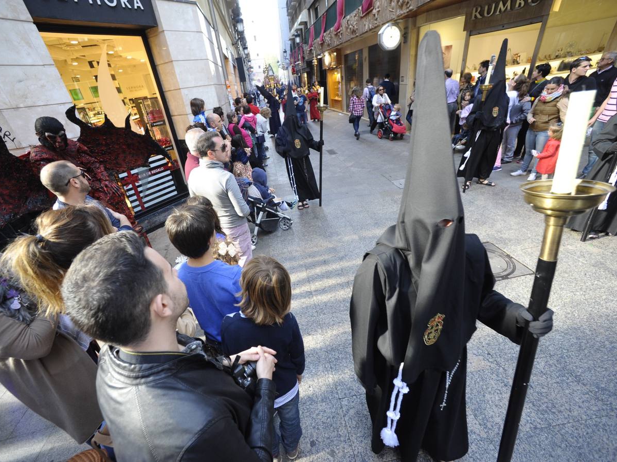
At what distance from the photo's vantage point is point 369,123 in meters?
12.6

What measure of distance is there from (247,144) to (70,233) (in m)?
5.53

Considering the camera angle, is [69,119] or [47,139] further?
[69,119]

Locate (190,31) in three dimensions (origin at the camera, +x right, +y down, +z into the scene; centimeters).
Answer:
(-257, -435, 586)

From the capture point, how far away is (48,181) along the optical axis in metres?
2.22

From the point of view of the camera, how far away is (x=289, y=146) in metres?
5.42

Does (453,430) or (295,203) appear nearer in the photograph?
(453,430)

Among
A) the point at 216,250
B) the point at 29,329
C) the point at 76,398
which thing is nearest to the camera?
the point at 29,329

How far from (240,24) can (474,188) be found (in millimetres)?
32646

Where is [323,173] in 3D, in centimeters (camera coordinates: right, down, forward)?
(42, -163, 783)

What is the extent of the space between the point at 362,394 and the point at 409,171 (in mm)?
2027

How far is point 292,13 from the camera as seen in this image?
39.5 meters

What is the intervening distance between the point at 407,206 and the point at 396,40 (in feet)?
37.3

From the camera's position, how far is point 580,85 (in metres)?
5.09

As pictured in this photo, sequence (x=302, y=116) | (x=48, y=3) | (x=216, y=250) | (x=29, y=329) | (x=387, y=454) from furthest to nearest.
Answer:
1. (x=302, y=116)
2. (x=48, y=3)
3. (x=216, y=250)
4. (x=387, y=454)
5. (x=29, y=329)

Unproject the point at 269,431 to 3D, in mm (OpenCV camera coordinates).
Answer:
(-164, 827, 1124)

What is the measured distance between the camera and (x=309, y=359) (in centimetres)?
264

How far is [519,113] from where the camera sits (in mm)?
6388

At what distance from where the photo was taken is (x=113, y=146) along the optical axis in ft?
13.8

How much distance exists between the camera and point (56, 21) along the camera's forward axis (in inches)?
163

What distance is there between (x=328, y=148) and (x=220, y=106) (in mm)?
4283

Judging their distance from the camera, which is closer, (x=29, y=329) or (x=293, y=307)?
(x=29, y=329)

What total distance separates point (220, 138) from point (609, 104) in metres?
6.17
